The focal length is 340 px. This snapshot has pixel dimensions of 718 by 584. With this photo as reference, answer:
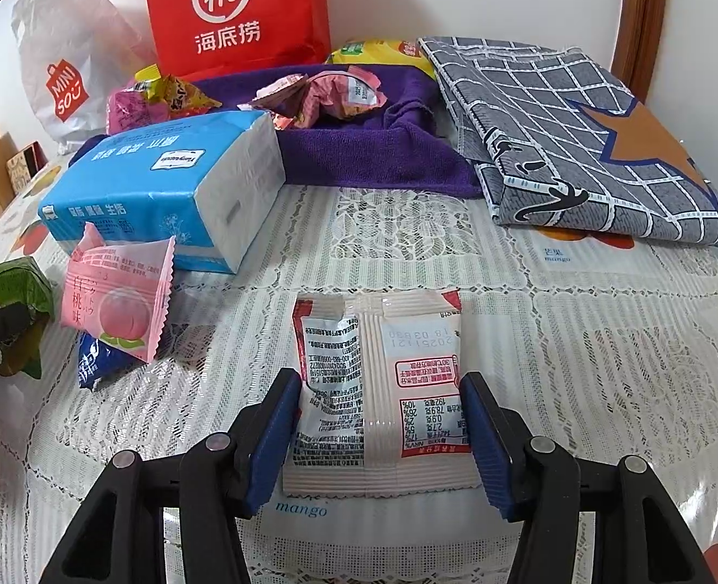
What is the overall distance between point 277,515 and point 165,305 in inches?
3.65

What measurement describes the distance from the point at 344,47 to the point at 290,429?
420 mm

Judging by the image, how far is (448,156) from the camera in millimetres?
194

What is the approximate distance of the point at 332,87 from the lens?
0.768 ft

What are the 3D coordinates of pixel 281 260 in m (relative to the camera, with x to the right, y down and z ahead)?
(-0.040, -0.016, 0.169)

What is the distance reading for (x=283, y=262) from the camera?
0.167 meters

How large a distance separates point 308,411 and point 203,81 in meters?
0.436

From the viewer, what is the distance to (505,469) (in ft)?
0.209

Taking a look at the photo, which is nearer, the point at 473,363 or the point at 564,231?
the point at 473,363

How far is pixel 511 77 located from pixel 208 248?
1.192ft

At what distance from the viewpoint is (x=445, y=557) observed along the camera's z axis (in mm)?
80

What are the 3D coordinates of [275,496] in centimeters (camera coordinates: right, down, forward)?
(-2.9, 6.8, 9.5)

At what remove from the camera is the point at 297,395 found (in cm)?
10.6

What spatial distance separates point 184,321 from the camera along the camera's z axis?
146 mm

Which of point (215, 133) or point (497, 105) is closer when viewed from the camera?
point (215, 133)

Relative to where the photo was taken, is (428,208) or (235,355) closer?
(235,355)

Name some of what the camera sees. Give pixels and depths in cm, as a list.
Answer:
- white packet [379, 391]: 10.5 cm
- tabletop [591, 357]: 12.2 cm

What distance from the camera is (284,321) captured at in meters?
0.145
